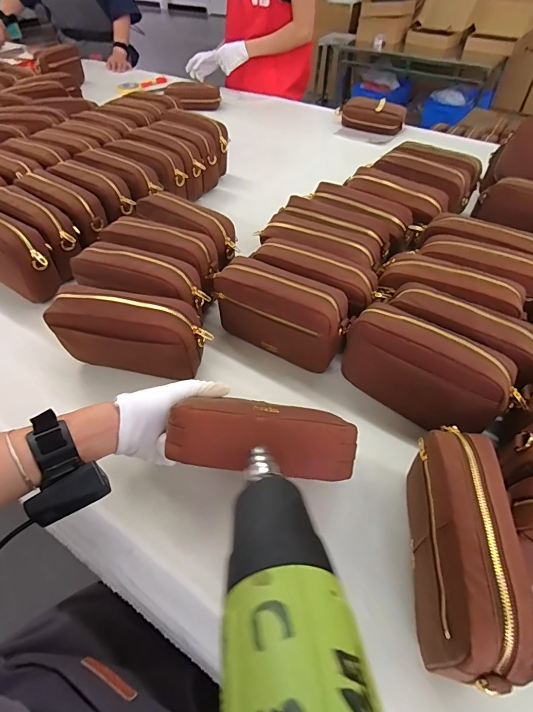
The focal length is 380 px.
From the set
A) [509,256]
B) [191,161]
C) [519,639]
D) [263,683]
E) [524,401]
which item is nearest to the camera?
[263,683]

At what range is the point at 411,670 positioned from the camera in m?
0.34

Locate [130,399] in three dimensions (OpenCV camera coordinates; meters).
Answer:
(-0.146, 0.046, 0.407)

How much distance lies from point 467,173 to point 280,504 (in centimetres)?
76.8

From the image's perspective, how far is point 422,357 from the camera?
44.2 centimetres

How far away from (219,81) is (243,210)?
0.95m

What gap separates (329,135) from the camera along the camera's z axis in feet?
3.77

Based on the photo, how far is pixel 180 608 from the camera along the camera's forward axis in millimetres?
372

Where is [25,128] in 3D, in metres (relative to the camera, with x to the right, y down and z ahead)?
(-0.551, -0.521, 0.872)

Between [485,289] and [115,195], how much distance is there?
632mm

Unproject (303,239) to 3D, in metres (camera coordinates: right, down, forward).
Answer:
(0.057, -0.180, 0.591)

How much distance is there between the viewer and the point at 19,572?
0.64 meters

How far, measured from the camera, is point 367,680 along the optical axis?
6.81 inches

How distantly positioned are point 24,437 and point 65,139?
747mm

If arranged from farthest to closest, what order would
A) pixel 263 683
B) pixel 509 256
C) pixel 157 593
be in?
pixel 509 256 > pixel 157 593 > pixel 263 683

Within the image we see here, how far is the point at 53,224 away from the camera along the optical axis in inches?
24.60

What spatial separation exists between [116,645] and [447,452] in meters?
0.45

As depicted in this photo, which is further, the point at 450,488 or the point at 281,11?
the point at 281,11

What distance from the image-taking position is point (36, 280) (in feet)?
2.04

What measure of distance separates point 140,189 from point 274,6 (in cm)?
103.0

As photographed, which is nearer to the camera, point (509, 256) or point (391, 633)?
point (391, 633)

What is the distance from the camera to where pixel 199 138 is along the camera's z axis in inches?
32.98
